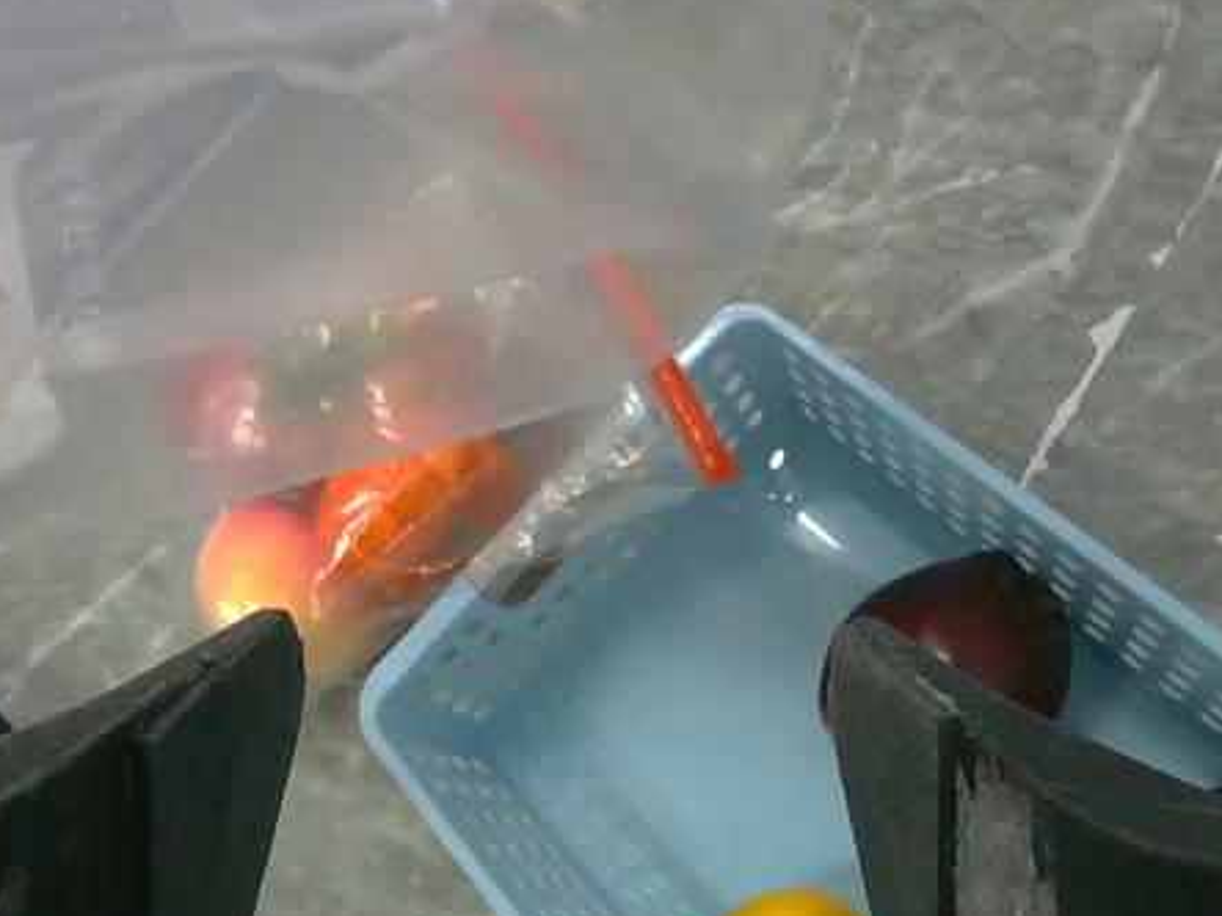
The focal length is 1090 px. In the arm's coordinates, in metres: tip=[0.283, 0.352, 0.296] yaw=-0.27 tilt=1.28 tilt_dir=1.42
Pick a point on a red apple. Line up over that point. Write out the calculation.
Red apple: at (263, 561)
Where the gripper would land: (879, 817)
Offset right in the picture ≈ -0.225 m
Offset up in the picture ≈ 0.101 m
Picture right, in the arm's axes = (cos(yaw), sin(yaw)) = (cos(-0.27), sin(-0.27)) = (0.964, -0.267)
Picture up, in the arm's axes = (-sin(yaw), cos(yaw)) = (0.267, 0.964)
Move = offset right × picture right + offset up × picture up = -0.225 × (0.964, -0.267) + 0.101 × (0.267, 0.964) = (-0.190, 0.157) m
Target = tip + move = (0.283, 0.352) + (-0.190, 0.157) = (0.093, 0.509) m
Length of the move = √((-0.190)² + 0.157²) = 0.246 m
Lined up before moving (within 0.02 m)? 0.246 ≥ 0.02, so no
